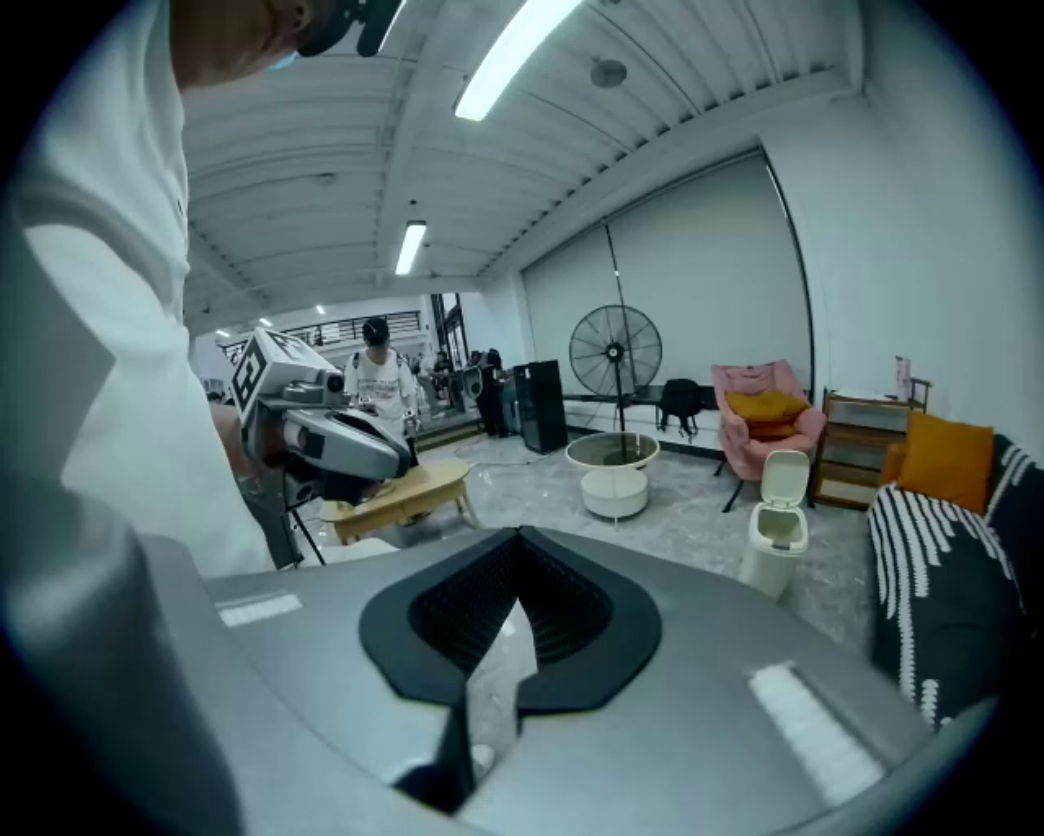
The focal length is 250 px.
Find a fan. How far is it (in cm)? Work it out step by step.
Pixel: (614, 346)
Edge pixels: (586, 317), (645, 385)
Apparent size = sqrt((645 - 586)**2 + (385 - 317)**2) = 90 px
Physical size ~ 76.0 cm
Distance = focal length * physical size / apparent size = 250 * 76.0 / 90 = 211.1 cm
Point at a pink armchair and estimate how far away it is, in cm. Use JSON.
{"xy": [747, 454], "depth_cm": 112.8}
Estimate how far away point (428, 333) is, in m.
5.236
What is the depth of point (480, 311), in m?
4.608
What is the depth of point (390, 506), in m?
1.313
